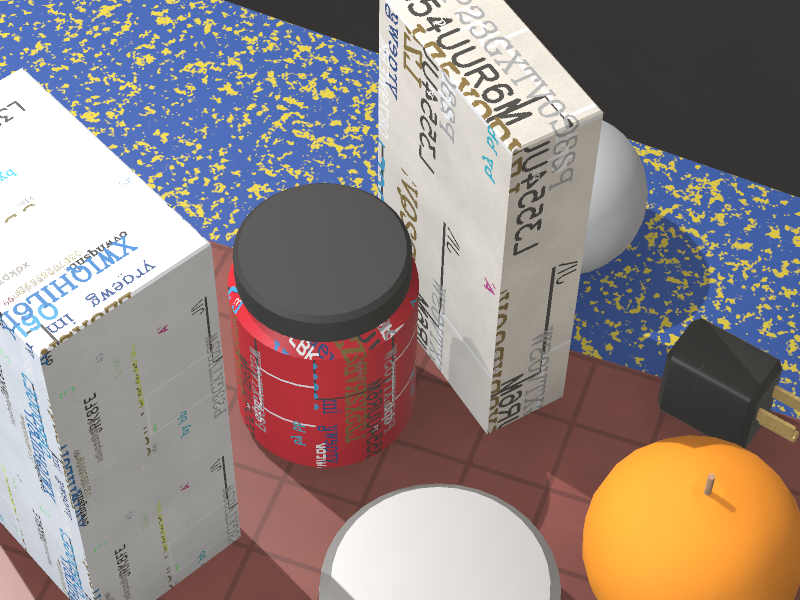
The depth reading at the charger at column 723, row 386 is 73.2 centimetres.
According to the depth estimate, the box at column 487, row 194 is 66.1 centimetres from the camera.
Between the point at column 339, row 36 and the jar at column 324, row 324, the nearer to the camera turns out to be the jar at column 324, row 324.
